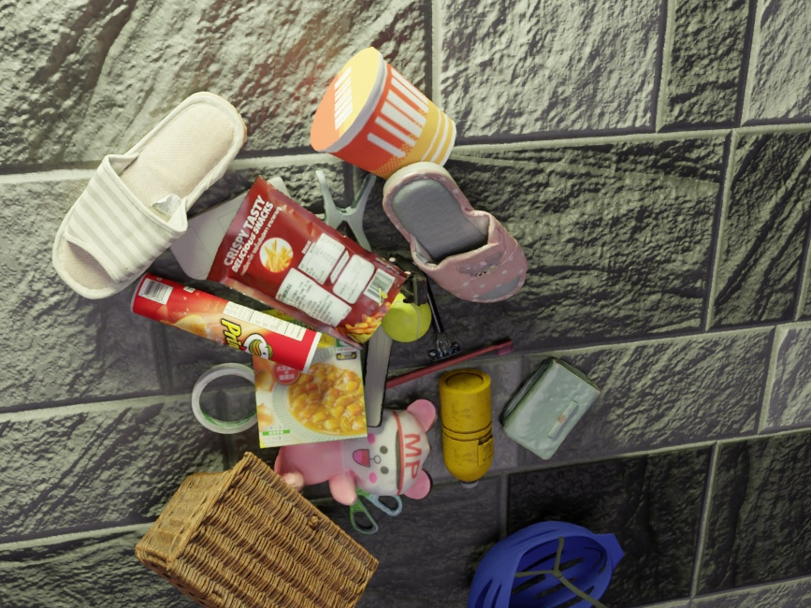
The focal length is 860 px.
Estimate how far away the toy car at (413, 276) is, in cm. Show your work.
Edge pixels: (398, 250), (422, 305)
Physical size across the line of sight ~ 7.3 cm
Size in pixels = sqrt((422 - 398)**2 + (305 - 250)**2) = 60 px
Depth = focal length * physical size / size in pixels = 860 * 7.3 / 60 = 104.6 cm
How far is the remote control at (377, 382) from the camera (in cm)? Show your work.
Edge pixels: (381, 328), (369, 427)
Physical size across the line of sight ~ 12.8 cm
Size in pixels = sqrt((381 - 369)**2 + (427 - 328)**2) = 100 px
Depth = focal length * physical size / size in pixels = 860 * 12.8 / 100 = 110.1 cm
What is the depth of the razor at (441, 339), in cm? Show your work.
Edge pixels: (424, 276), (458, 353)
Physical size across the line of sight ~ 10.8 cm
Size in pixels = sqrt((458 - 424)**2 + (353 - 276)**2) = 84 px
Depth = focal length * physical size / size in pixels = 860 * 10.8 / 84 = 110.6 cm
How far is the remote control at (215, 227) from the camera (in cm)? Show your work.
Edge pixels: (276, 176), (184, 273)
Physical size across the line of sight ~ 15.7 cm
Size in pixels = sqrt((276 - 184)**2 + (273 - 176)**2) = 134 px
Depth = focal length * physical size / size in pixels = 860 * 15.7 / 134 = 100.8 cm
